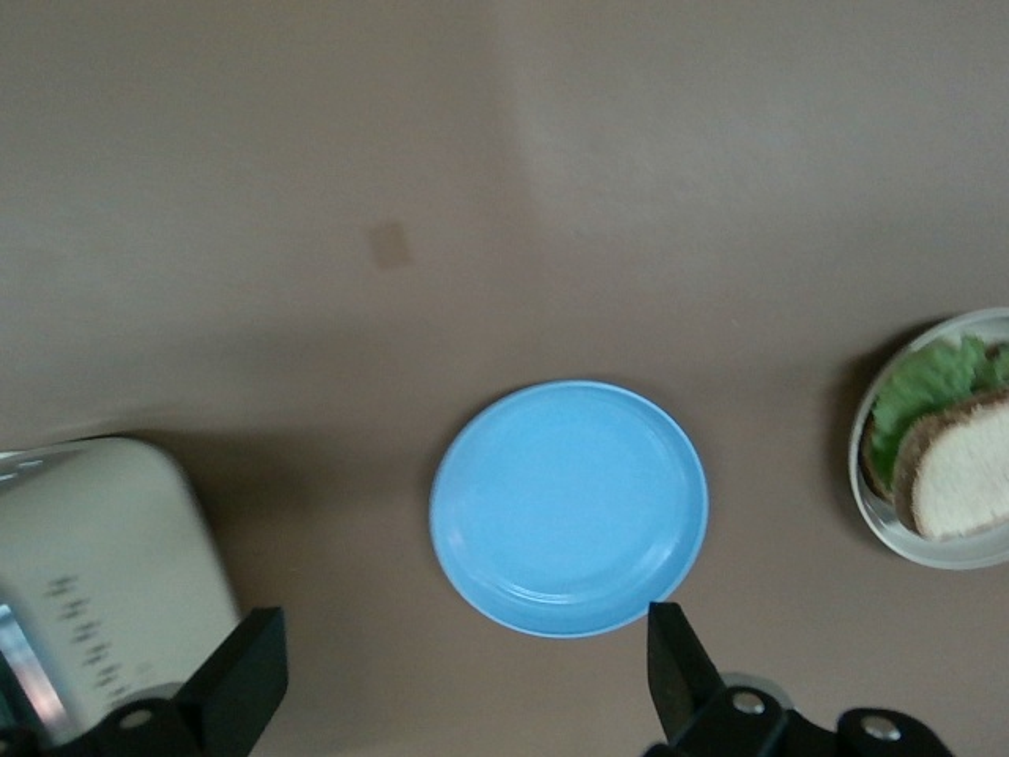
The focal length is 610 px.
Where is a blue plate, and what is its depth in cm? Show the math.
Location: (569, 495)
Edge pixels: (431, 509), (707, 509)
Size in pixels = 707 − 431 = 276 px
Real size ≈ 20.0 cm
Distance = focal length × real size / size in pixels = 610 × 20.0 / 276 = 44.2 cm
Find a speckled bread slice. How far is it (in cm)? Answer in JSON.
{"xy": [951, 473], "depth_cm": 40.6}
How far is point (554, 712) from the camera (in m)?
0.50
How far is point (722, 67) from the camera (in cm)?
39.8
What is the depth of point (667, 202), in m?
0.41
